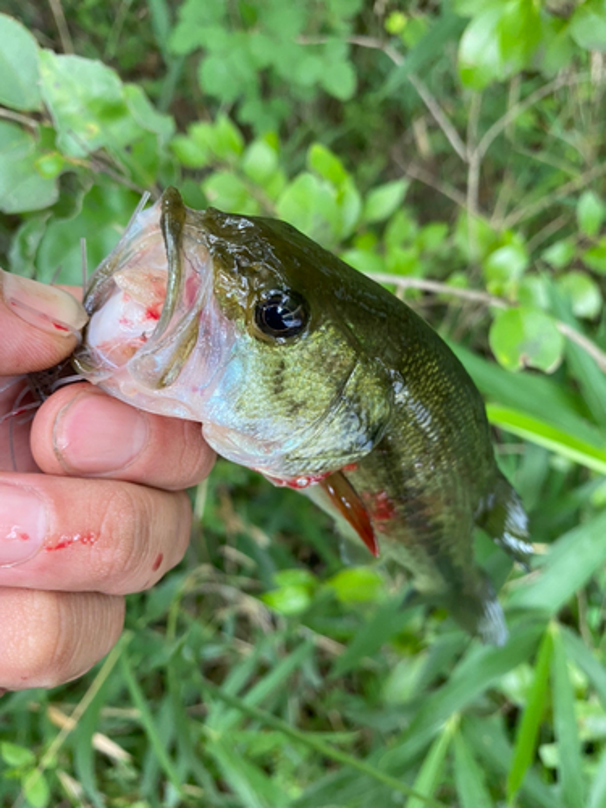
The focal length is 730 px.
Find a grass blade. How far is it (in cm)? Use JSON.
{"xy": [530, 718], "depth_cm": 29.9}
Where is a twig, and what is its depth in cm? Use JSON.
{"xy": [412, 81], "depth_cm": 38.5}
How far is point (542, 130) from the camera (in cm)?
47.6
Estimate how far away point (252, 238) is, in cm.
17.3
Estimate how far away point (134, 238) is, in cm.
17.3
